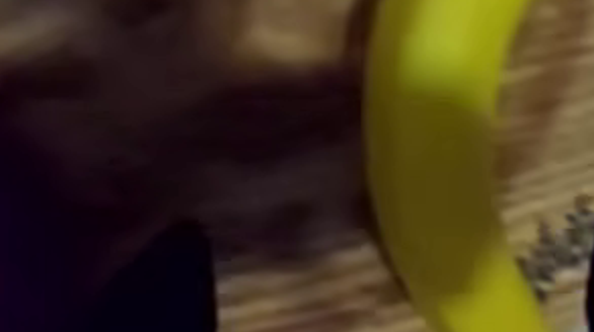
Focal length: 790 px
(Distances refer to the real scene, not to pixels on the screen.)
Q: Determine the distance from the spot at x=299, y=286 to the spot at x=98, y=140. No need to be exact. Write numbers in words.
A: seven centimetres
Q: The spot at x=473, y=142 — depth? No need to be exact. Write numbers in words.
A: nineteen centimetres
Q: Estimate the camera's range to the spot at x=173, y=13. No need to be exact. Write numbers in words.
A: twenty centimetres
